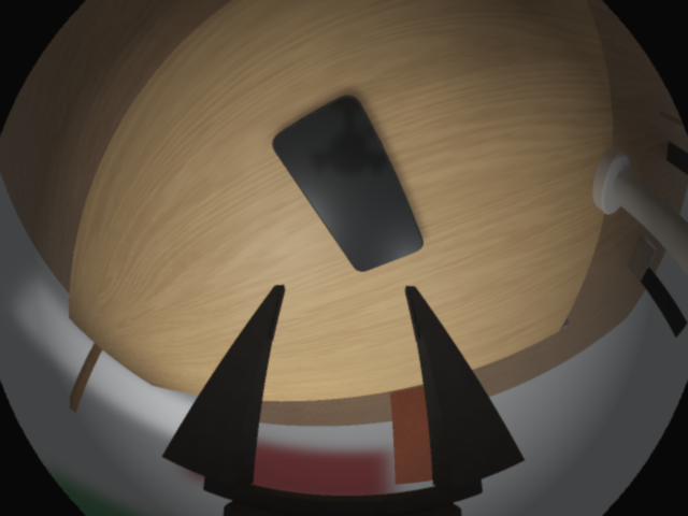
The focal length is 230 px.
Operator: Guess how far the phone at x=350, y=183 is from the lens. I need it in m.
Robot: The camera is 0.171 m from the phone at x=350, y=183.
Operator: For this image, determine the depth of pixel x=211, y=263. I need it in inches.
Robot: Approximately 9.4 in.
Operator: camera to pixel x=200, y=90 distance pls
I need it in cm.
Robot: I'd estimate 12.2 cm.
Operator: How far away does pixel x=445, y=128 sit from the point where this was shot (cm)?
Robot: The depth is 14.5 cm.
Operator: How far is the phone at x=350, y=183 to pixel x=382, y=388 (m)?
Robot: I'd say 0.490 m.
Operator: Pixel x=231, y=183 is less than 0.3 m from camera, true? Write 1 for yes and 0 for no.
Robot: 1
